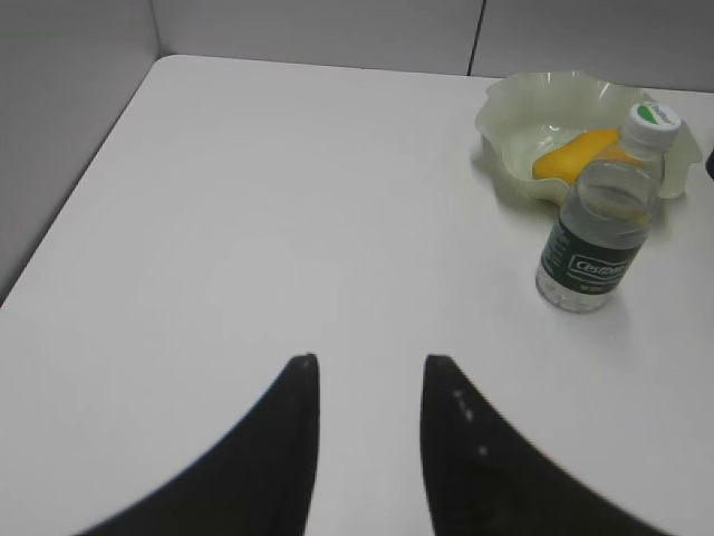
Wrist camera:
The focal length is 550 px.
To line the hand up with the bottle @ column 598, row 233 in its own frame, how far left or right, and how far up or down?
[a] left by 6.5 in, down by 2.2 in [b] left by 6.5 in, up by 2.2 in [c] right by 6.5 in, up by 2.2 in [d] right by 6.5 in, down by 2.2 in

[d] right by 6.5 in, down by 2.2 in

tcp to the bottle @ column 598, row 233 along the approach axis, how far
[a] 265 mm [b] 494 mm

[a] 265 mm

